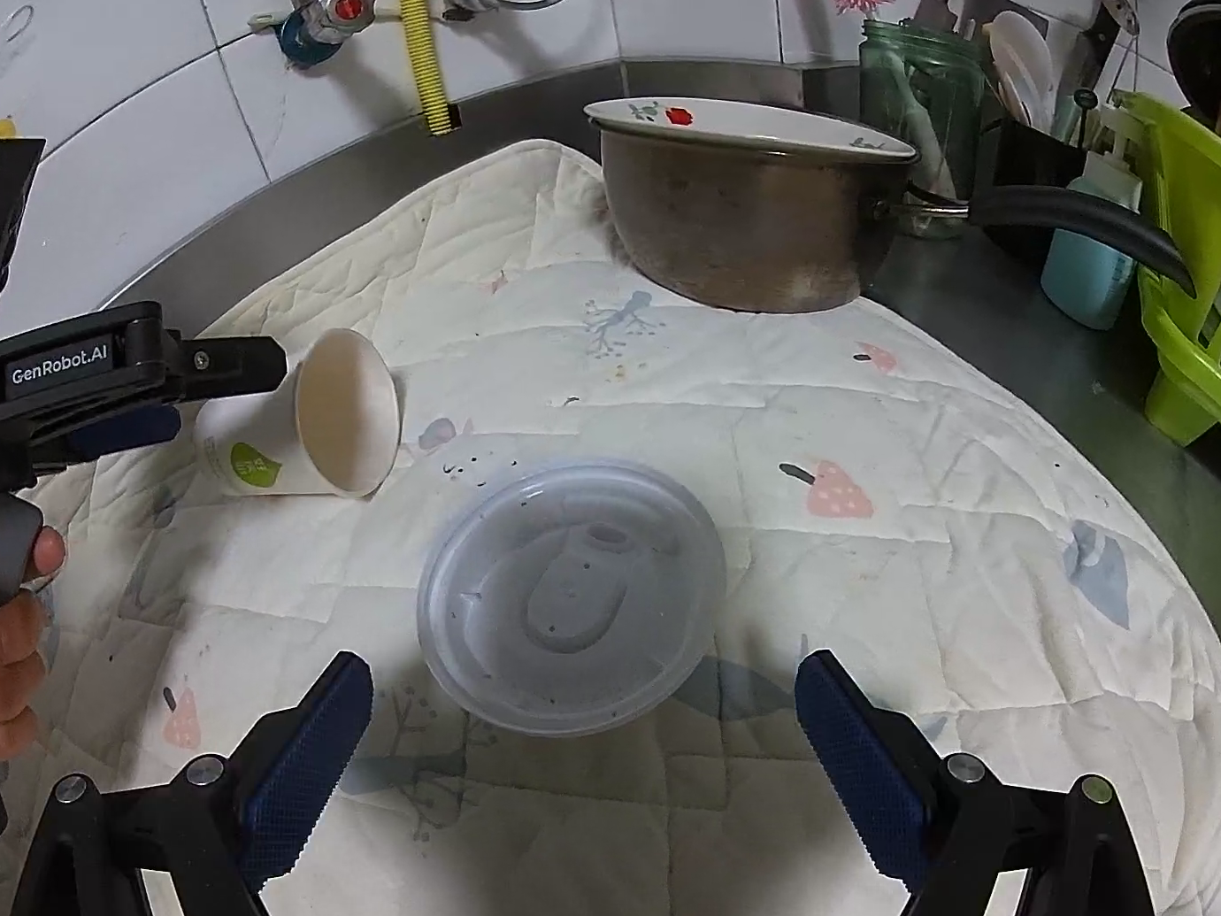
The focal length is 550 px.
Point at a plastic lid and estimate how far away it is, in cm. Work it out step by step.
Pixel: (569, 601)
Edge pixels: (433, 670), (715, 529)
Size in the image = √((715 − 433)² + (670 − 529)²) = 315 px
True size ≈ 10.0 cm
Depth = focal length × true size ÷ size in the image = 550 × 10.0 ÷ 315 = 17.5 cm
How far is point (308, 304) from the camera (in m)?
0.292
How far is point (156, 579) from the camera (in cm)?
21.6
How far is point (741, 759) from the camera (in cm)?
13.5
